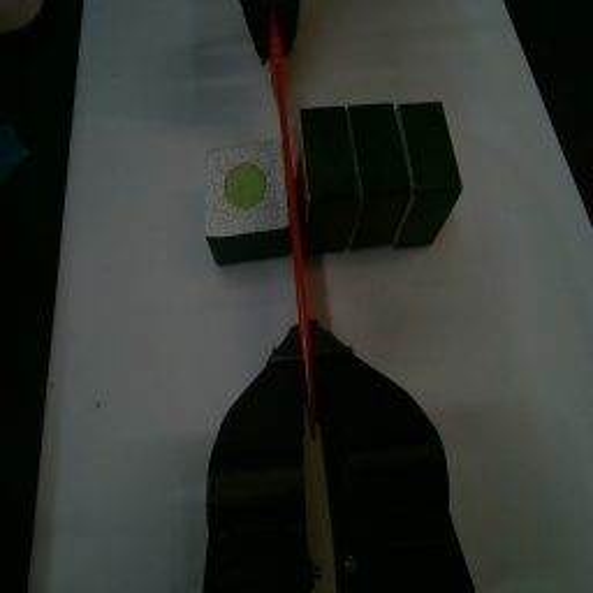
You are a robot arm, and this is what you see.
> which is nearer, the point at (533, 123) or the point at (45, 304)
The point at (45, 304).
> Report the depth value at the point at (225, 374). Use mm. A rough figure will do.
151 mm.
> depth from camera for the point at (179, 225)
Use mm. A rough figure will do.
169 mm.
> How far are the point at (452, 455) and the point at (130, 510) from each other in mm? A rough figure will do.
129 mm.
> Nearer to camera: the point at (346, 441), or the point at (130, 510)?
The point at (346, 441).
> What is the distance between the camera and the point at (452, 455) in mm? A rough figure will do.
145 mm.
